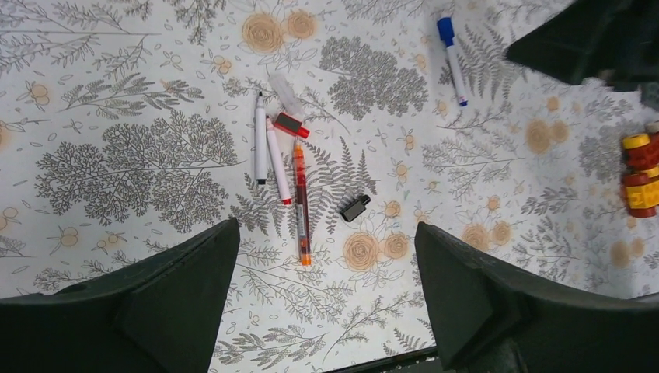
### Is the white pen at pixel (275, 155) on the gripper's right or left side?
left

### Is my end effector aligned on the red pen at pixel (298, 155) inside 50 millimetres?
no

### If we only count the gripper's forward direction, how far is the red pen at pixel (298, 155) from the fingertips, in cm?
14.9 centimetres

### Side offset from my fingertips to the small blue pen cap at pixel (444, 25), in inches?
5.2 inches right

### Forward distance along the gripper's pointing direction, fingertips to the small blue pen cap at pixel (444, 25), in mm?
311 millimetres

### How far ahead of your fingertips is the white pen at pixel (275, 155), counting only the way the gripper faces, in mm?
145 millimetres

